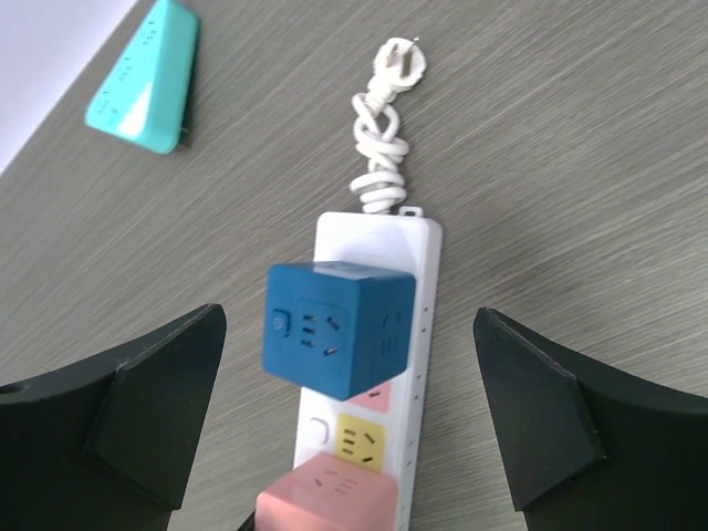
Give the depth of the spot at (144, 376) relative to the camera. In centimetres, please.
Roughly 9.4 centimetres.

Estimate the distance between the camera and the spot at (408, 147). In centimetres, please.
Roughly 29.0 centimetres.

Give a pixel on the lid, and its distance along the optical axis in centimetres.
No lid in view, so I can't say.

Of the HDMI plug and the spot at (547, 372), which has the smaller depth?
No HDMI plug in view, so I can't say.

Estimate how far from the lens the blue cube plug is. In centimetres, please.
Roughly 21.0 centimetres.

